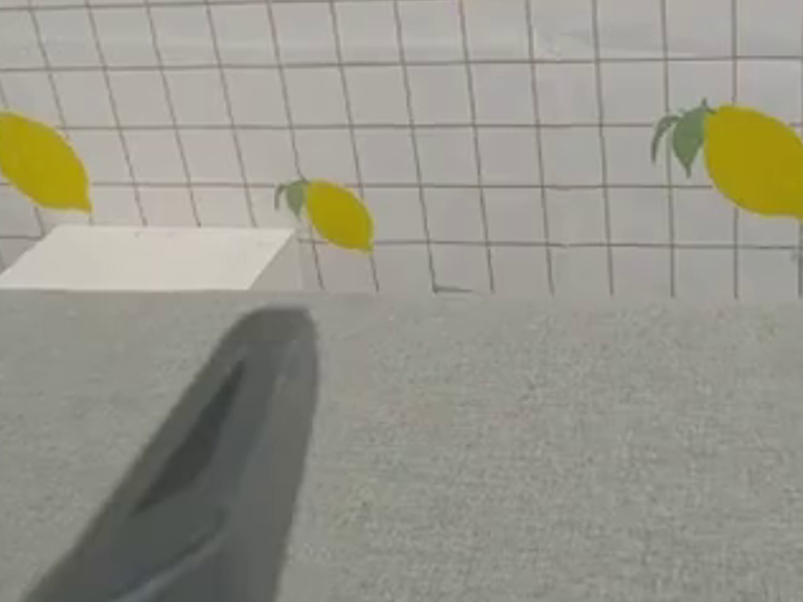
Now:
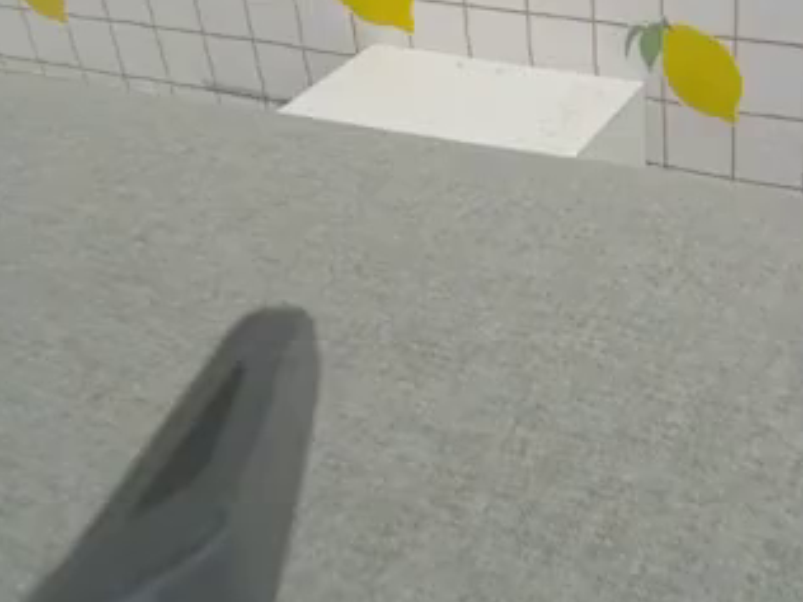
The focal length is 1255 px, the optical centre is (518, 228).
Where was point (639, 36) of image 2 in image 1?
[284, 193]
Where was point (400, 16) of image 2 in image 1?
[78, 200]
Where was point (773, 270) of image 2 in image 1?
[324, 336]
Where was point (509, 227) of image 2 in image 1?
[169, 337]
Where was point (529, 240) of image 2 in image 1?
[182, 342]
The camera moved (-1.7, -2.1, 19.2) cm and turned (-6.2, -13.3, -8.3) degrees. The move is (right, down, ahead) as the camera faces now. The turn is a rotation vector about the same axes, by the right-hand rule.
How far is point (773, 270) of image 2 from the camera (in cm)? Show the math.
Same point in image 1: (324, 336)
Lens distortion: small
Corrected for the turn = (324, 336) rotated by (6.2, 13.3, 8.3) degrees = (613, 192)
Parallax in x = 613 - 773 = -160 px
Pixels from centre = 613 - 518 = 95 px
Depth = (focal length * move right - pixels from centre * move ahead) / parallax = (1255 * (-1.7) - 95 * 19.2) / (-160) = (-2133.5 - 1824) / (-160) = -3957.5 / (-160) = 24.7 cm
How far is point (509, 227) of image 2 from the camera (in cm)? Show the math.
Same point in image 1: (169, 337)
Lens distortion: small
Corrected for the turn = (169, 337) rotated by (6.2, 13.3, 8.3) degrees = (467, 170)
Parallax in y = 170 - 227 = -57 px
Pixels from centre = 170 - 228 = -58 px
Depth = (focal length * move down - pixels from centre * move ahead) / parallax = (1255 * (-2.1) - (-58) * 19.2) / (-57) = (-2635.5 - (-1113.6)) / (-57) = -1521.9 / (-57) = 26.7 cm
